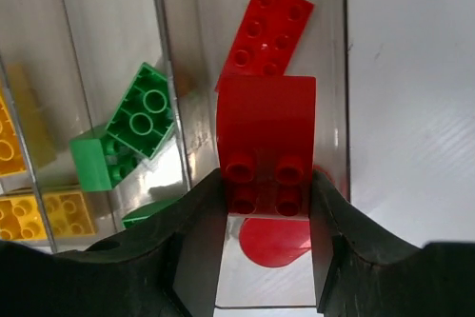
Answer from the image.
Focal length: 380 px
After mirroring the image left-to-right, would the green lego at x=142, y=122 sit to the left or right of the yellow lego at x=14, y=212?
left
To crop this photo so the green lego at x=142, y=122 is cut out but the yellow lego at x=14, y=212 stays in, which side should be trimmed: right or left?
right
